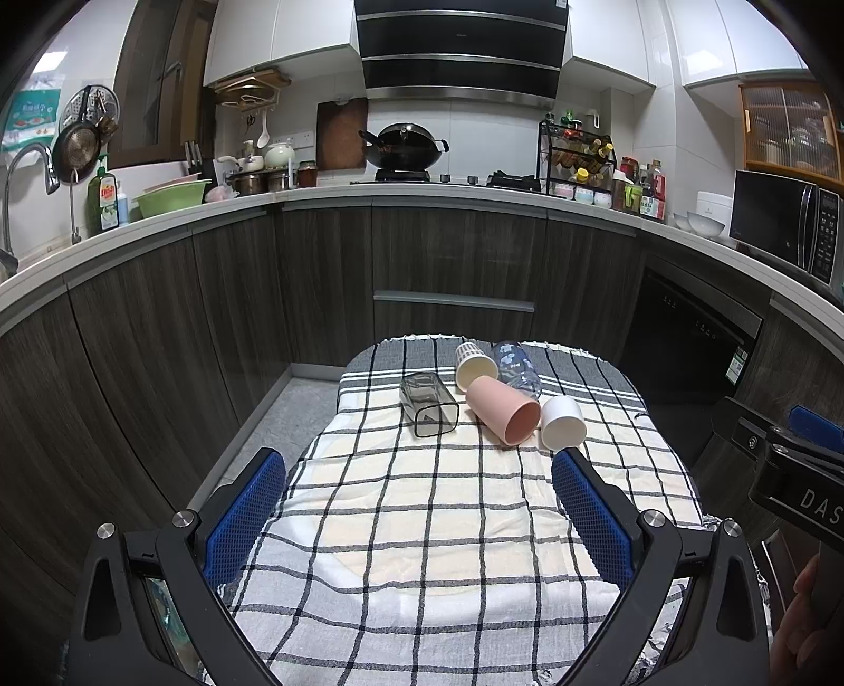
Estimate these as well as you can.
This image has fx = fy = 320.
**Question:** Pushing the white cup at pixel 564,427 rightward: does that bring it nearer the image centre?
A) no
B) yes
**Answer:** A) no

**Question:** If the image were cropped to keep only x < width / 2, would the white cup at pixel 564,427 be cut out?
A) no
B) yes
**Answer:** B) yes

